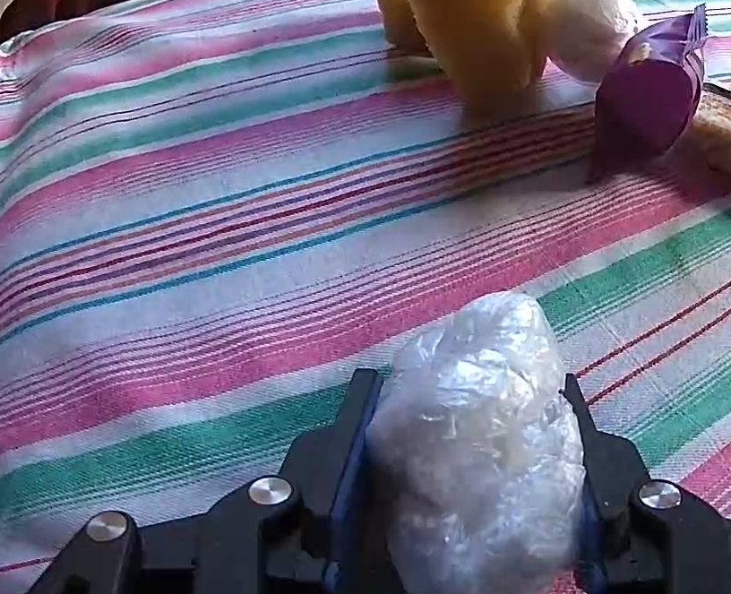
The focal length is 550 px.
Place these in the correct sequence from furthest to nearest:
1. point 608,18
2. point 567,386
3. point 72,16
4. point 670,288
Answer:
point 72,16 > point 608,18 > point 670,288 > point 567,386

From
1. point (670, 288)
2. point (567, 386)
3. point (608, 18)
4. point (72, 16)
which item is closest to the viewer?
point (567, 386)

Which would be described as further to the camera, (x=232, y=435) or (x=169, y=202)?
(x=169, y=202)

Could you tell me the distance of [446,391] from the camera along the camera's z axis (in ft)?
0.30

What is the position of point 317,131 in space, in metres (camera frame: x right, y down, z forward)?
(-0.019, -0.062, 0.202)

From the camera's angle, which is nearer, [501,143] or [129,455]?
[129,455]

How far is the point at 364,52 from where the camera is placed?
9.53 inches

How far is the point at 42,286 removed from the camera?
0.16 m

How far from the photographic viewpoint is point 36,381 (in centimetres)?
13.6

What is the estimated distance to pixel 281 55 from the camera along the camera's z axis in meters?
0.24

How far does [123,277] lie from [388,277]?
0.268 ft

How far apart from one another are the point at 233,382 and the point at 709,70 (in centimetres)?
27.1

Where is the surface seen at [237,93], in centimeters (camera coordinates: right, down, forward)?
(-5.8, -8.6, 22.3)

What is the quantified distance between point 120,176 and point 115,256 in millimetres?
42

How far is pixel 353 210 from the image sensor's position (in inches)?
6.78

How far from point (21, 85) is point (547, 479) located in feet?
1.10

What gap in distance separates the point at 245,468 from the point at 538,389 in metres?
0.07

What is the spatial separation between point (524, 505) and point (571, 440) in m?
0.02

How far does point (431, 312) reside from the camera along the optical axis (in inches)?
5.71

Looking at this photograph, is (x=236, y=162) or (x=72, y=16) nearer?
(x=236, y=162)

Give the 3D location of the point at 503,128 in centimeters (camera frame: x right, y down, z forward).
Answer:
(5.2, -6.4, 19.8)

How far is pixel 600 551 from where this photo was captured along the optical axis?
0.219 ft

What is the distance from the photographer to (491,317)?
0.356 feet
